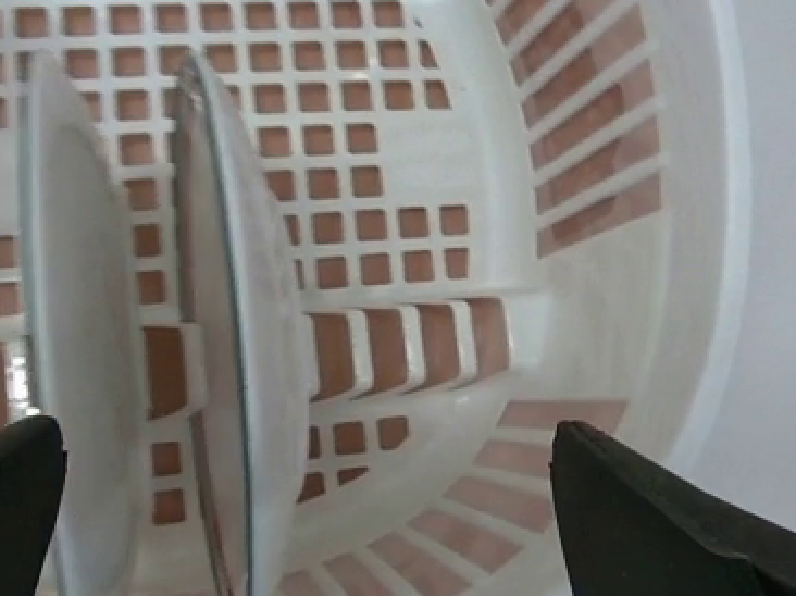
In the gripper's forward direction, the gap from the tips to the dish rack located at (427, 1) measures 32.7 centimetres.
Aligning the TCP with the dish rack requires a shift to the right.
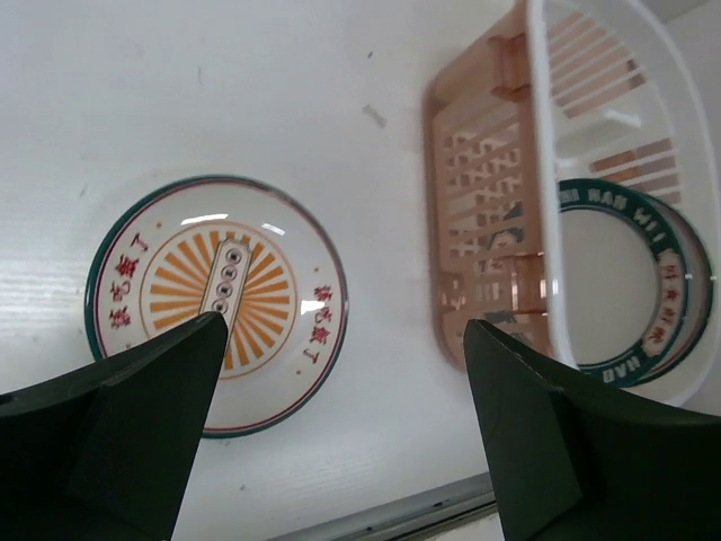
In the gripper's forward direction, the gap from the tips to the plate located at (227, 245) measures 16.0 centimetres.
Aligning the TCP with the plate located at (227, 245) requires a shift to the left.
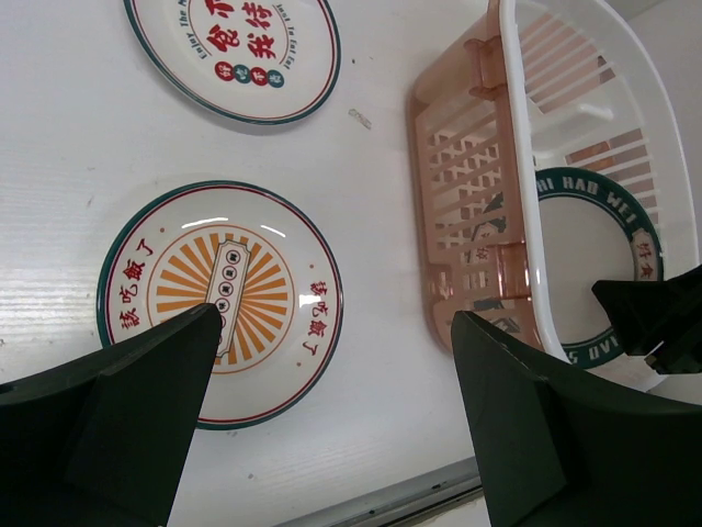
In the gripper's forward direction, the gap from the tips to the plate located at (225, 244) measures 16.4 centimetres.
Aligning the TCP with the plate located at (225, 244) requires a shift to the left.
